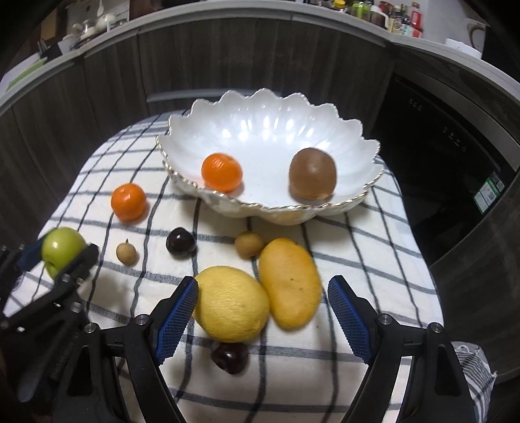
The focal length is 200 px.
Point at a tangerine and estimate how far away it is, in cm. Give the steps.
Location: (222, 171)
Opposite edges: (201, 166), (242, 178)
Size in the image = √((242 - 201)² + (178 - 166)²) = 43 px
Actual size ≈ 4.8 cm
Depth = focal length · actual size / size in the image = 200 · 4.8 / 43 = 22.3 cm
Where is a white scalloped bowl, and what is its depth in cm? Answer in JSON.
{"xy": [260, 126], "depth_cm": 32.2}
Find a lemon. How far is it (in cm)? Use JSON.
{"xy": [231, 303], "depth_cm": 11.5}
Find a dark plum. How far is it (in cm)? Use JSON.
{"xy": [180, 242], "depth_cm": 17.7}
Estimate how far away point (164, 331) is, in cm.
6.7
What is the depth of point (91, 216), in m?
0.203
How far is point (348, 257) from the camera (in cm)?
20.2
